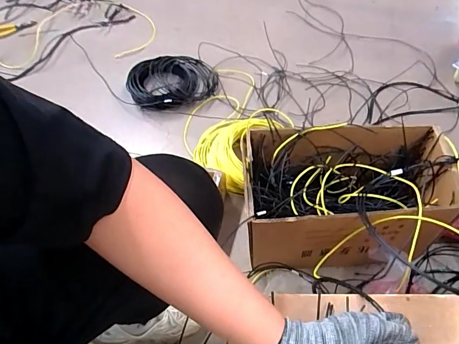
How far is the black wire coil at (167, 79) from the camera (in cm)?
110.0
